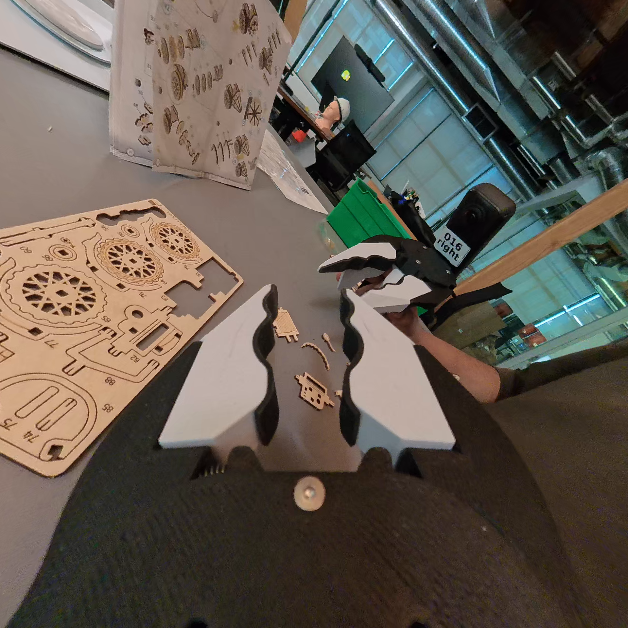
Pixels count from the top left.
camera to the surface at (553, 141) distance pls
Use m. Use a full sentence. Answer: The camera is separated from the surface at (553, 141) by 3.93 metres.
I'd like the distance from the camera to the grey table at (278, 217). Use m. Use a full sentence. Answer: The distance from the camera to the grey table at (278, 217) is 0.38 metres.
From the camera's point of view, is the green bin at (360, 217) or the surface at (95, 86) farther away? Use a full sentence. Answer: Of the surface at (95, 86) and the green bin at (360, 217), the camera is farther from the green bin at (360, 217).
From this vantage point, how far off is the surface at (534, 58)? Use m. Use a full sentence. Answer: The depth of the surface at (534, 58) is 3.29 metres.
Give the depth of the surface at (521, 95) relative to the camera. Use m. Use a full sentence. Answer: The distance from the camera to the surface at (521, 95) is 3.88 metres.
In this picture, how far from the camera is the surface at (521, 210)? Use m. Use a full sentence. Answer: The z-distance from the camera to the surface at (521, 210) is 4.78 metres.
